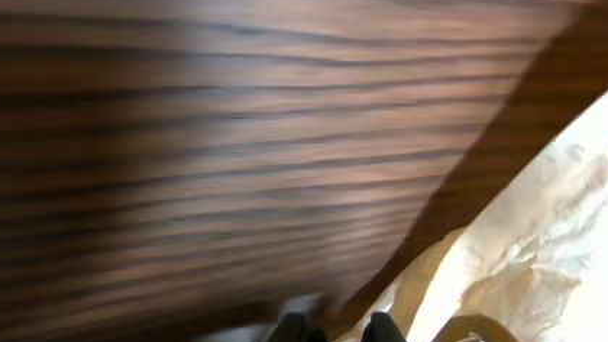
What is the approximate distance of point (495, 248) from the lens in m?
0.115

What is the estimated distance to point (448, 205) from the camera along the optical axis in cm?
11.6

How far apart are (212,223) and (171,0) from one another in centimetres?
4.2

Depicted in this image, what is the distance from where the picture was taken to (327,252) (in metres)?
0.107

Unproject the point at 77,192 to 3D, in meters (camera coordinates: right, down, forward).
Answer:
(-0.040, 0.004, 0.085)

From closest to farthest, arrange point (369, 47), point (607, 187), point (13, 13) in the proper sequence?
point (13, 13) → point (369, 47) → point (607, 187)

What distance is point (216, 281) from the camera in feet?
0.323

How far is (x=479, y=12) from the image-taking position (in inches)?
4.17

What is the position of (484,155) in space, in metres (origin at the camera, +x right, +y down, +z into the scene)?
(0.045, -0.004, 0.116)

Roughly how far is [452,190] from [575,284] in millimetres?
44

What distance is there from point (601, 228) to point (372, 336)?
0.267ft

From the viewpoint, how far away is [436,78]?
106 millimetres

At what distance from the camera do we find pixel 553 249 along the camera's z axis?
0.388 ft

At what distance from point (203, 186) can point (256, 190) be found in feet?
0.036

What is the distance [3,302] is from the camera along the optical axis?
85mm

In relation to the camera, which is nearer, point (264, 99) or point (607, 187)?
point (264, 99)

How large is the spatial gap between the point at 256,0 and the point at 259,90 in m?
0.017

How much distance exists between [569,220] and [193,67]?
100 millimetres

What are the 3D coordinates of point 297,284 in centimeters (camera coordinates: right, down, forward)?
(-0.1, 2.5, 10.6)

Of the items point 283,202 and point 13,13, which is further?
point 283,202

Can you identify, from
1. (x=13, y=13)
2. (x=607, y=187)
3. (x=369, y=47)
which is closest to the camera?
(x=13, y=13)

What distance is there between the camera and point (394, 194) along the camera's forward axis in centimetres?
10.9

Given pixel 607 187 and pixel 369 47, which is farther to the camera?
pixel 607 187
